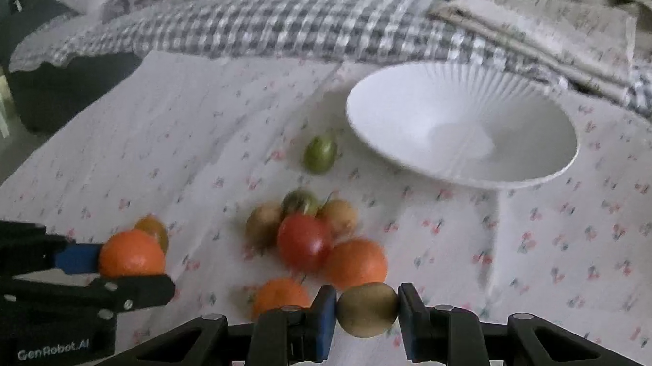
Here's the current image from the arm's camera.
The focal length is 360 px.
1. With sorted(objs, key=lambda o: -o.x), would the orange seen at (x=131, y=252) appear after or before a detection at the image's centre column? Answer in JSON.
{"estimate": "after"}
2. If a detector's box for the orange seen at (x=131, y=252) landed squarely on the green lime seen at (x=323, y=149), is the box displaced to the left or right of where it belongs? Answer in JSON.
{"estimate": "right"}
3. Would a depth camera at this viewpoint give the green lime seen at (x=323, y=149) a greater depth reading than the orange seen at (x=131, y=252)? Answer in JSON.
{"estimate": "yes"}
